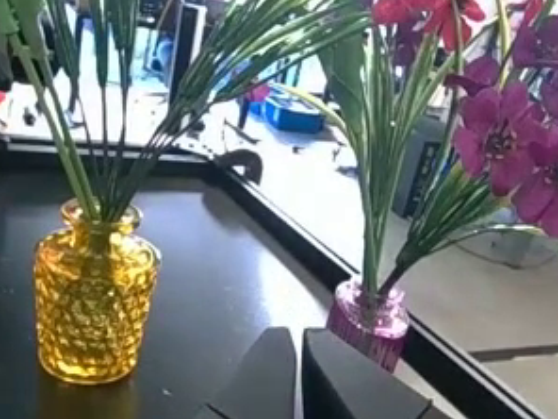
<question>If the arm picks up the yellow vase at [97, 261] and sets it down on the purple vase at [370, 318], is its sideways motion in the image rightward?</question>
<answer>yes</answer>
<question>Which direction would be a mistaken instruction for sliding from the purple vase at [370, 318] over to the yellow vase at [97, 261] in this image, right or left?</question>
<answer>right</answer>
